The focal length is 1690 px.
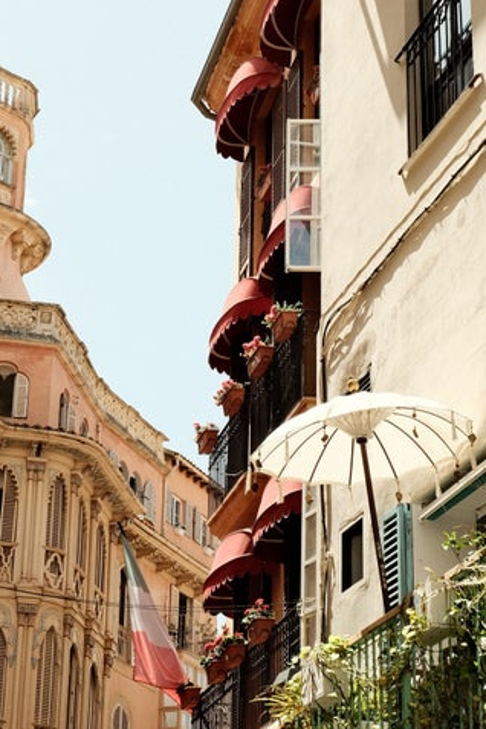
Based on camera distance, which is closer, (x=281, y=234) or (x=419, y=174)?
(x=419, y=174)

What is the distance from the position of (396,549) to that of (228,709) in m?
10.3

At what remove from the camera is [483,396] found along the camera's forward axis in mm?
10282

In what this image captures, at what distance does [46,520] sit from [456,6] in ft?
105

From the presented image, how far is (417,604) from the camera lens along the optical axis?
382 inches

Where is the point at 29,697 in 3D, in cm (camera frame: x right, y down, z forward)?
(-506, 791, 4060)

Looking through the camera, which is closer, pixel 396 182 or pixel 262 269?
pixel 396 182

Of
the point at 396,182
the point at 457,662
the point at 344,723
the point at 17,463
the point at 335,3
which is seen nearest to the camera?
the point at 457,662

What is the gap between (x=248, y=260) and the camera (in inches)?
912

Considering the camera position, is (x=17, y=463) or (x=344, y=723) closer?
(x=344, y=723)

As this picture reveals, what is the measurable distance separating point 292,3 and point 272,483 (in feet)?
18.0

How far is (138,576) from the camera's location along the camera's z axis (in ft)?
88.5

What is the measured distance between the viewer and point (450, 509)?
10.9 m

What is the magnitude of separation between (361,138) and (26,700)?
29312 mm

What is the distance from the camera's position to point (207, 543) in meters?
58.2

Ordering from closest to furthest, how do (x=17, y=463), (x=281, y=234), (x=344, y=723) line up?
(x=344, y=723) → (x=281, y=234) → (x=17, y=463)

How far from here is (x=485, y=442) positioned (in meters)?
10.2

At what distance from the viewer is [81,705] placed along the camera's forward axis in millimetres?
43104

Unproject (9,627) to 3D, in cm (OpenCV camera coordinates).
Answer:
(-560, 631, 4103)

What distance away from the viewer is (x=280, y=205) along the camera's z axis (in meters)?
19.9

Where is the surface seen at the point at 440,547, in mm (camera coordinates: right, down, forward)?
(1319, 1221, 11299)

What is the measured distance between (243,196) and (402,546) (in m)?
12.8

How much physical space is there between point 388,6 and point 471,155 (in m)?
2.88
